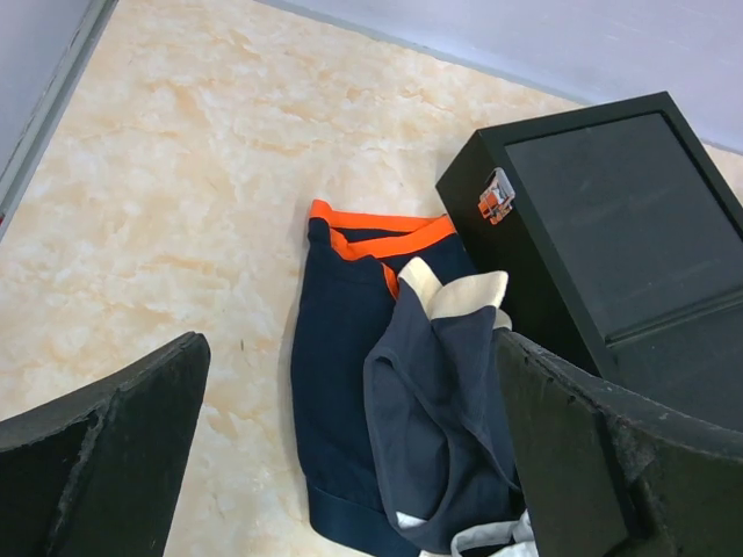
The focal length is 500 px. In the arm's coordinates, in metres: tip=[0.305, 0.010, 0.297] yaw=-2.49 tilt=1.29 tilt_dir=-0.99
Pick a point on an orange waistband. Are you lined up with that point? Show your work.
Orange waistband: pixel (428, 231)
Where the gripper would land if lowered straight down: (271, 441)
Error right in the picture ~ 0.138 m
Error up in the picture ~ 0.196 m
Picture right, in the arm's axes = (cos(yaw), sin(yaw)) = (cos(-2.49), sin(-2.49)) = (-0.795, -0.606)
Picture up, in the arm's axes = (-sin(yaw), cos(yaw)) = (0.606, -0.795)
Move = error right * picture right + error up * picture up = 0.138 * (-0.795, -0.606) + 0.196 * (0.606, -0.795) = (0.009, -0.239) m
New position = tip + move = (0.305, 0.010) + (0.009, -0.239) = (0.314, -0.229) m
Length of the move = sqrt(0.009**2 + (-0.239)**2) = 0.239 m
Lined up (within 0.02 m)? 0.239 >= 0.02, so no
